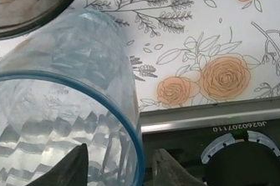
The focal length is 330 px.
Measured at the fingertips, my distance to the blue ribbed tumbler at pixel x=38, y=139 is 0.056 m.
